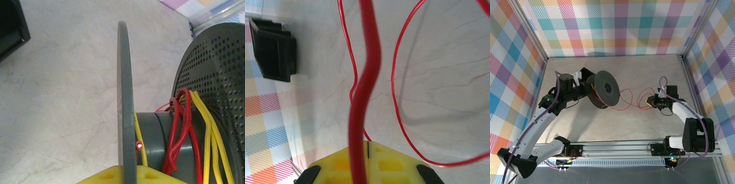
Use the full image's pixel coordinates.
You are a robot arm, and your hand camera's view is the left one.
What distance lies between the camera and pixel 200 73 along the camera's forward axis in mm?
162

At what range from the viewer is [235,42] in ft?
0.40

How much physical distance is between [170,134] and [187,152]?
15mm

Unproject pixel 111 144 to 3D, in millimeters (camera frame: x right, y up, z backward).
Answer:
(-24, -111, -423)

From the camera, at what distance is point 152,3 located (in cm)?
68.9

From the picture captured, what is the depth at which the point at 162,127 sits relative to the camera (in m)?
0.14

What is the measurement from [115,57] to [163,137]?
0.39 m

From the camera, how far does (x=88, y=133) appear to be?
393mm

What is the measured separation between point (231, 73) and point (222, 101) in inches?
0.80

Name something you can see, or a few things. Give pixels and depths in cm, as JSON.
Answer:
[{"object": "table", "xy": [59, 105], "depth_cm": 37.0}, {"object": "spool", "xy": [158, 141], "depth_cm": 12.7}]

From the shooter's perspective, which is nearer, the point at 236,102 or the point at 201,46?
the point at 236,102

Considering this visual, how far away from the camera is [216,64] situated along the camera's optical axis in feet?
0.46

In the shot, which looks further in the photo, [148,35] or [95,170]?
[148,35]

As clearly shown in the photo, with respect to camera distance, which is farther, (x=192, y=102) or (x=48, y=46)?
(x=48, y=46)

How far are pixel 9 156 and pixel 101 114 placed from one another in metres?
0.18

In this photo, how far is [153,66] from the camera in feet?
1.96

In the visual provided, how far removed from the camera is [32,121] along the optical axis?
1.088 feet

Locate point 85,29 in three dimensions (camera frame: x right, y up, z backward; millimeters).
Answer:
(-83, 141, -460)
